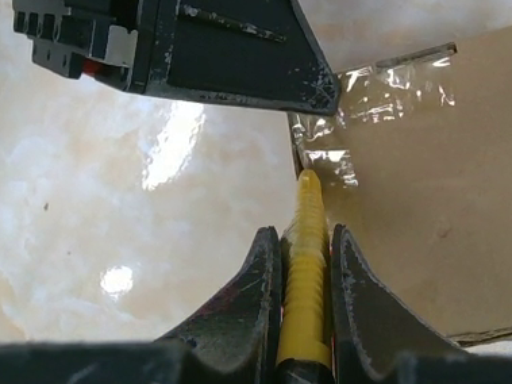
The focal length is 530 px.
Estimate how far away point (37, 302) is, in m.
0.295
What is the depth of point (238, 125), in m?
0.273
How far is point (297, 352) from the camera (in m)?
0.091
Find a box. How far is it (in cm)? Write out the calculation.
Location: (451, 158)
Opposite edges: (415, 54), (487, 341)
Size in the image = sqrt((487 - 415)**2 + (341 - 54)**2) = 296 px
True size ~ 10.8 cm
Distance = focal length * true size / size in the image = 530 * 10.8 / 296 = 19.3 cm
